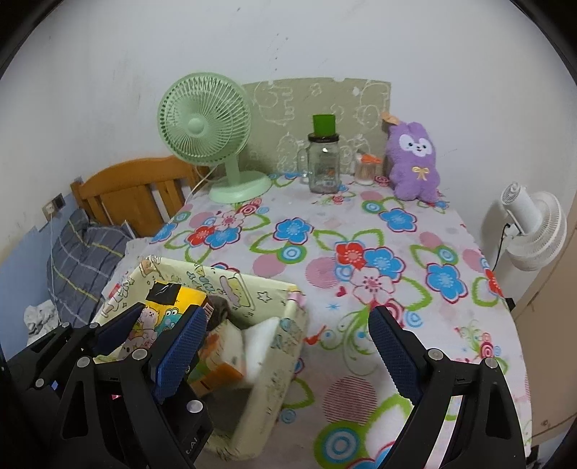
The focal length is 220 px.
The surface at column 121, row 211 sits deeper in the scene than the surface at column 126, row 164, by 171 millimetres.
The surface at column 318, row 214 is at a depth of 452 millimetres.
Judging by eye, the surface at column 282, row 160 is 626 millimetres from the camera.
The scene depth at the surface at column 440, row 131 is 458 millimetres.
As the crow flies, the surface at column 126, row 164 to the surface at column 440, row 131 is 1085 millimetres.
